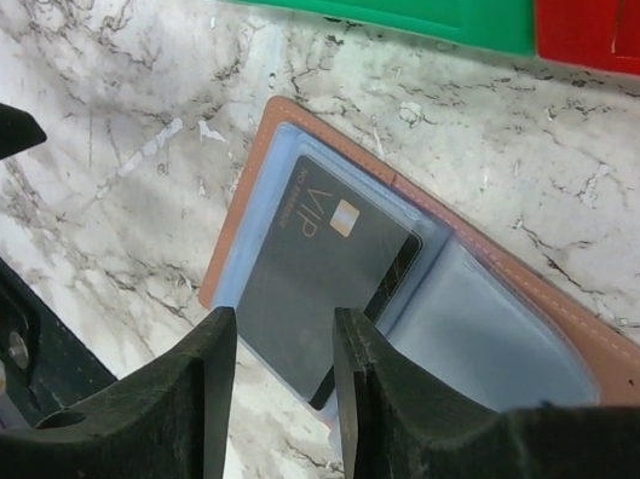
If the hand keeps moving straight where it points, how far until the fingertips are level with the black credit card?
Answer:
Approx. 0.036 m
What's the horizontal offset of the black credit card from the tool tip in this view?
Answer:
Right: 0.017 m
